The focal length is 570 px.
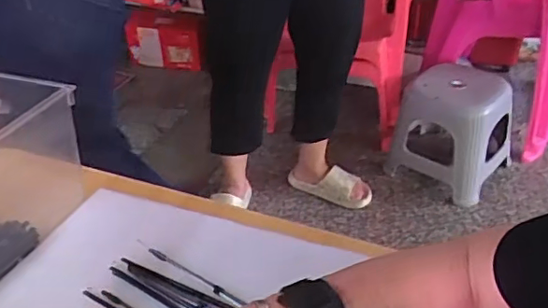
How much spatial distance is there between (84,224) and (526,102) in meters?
2.01

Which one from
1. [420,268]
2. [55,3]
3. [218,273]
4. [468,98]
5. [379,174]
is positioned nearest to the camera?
[420,268]

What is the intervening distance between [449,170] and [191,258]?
1322mm

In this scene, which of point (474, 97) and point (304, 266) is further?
point (474, 97)

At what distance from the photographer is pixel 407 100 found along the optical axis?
1.65 m

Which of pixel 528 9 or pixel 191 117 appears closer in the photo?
pixel 528 9

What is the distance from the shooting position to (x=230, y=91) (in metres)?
1.52

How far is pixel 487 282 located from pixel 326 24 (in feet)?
3.70

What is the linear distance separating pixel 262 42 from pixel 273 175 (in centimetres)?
56.4

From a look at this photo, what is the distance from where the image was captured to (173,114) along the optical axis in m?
2.15

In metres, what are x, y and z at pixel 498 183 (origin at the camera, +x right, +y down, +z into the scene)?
(0.697, 0.091, 1.764)

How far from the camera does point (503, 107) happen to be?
5.305 feet

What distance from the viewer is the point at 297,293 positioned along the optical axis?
39.9 centimetres

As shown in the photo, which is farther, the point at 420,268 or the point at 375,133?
the point at 375,133

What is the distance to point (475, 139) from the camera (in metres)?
1.59

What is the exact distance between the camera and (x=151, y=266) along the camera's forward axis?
21.20 inches

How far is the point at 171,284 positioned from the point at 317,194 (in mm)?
1244

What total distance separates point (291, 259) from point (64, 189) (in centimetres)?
30.7

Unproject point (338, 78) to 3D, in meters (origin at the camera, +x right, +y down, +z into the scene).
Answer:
(0.179, -0.208, 1.572)

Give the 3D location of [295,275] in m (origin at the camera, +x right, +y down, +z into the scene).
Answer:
(0.020, 0.112, 0.523)

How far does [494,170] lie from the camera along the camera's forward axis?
5.692 feet

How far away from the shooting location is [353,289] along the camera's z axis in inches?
15.74

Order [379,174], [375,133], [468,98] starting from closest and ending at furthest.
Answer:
[468,98], [379,174], [375,133]
